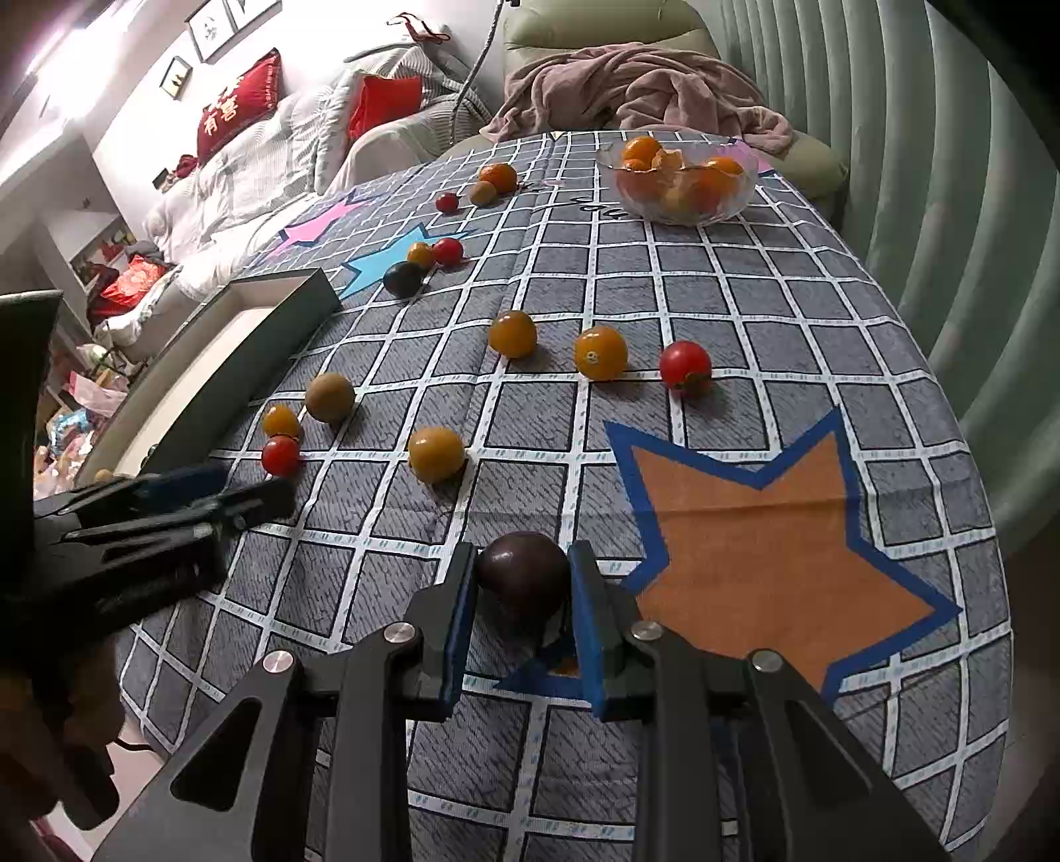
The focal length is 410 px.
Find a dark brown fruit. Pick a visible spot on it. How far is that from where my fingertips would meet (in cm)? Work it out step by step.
Where the fingertips would meet: at (523, 565), depth ≈ 12.9 cm
Dark brown fruit: at (524, 569), depth ≈ 11.0 cm
Ahead = object depth − fingertip depth = 11.0 − 12.9 = -1.9 cm
Right of the fingertips ≈ 0.0 cm
Down from the fingertips ≈ -0.4 cm
Distance = √(ahead² + right² + down²) = √((-1.9)² + 0.0² + (-0.4)²) = 1.9 cm
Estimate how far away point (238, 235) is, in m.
1.199
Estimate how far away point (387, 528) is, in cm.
15.2
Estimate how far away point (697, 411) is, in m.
0.153
